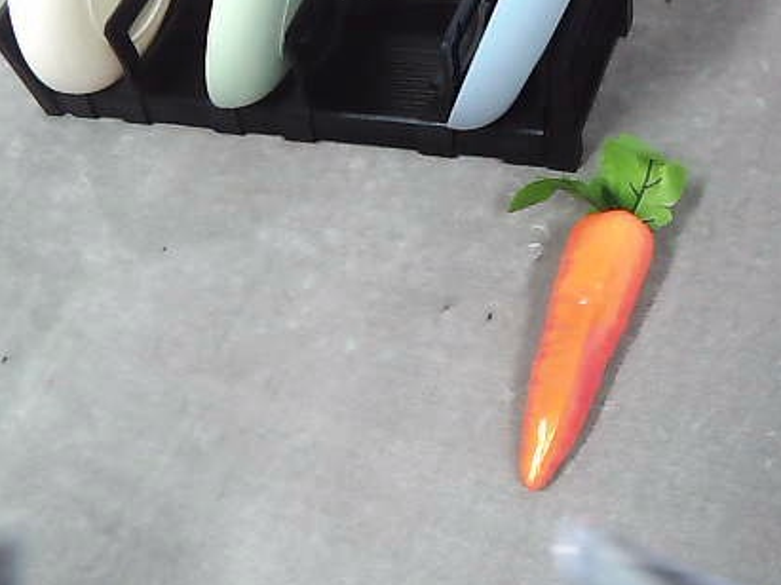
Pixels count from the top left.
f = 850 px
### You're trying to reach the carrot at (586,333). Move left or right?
right

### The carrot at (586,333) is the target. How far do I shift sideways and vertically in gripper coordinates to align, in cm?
13 to the right; 5 down

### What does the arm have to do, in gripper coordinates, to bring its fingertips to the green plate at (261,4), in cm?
2 to the left; 9 up; 37 forward

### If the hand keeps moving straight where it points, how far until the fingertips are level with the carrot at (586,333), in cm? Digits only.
26

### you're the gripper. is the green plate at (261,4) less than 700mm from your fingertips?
yes

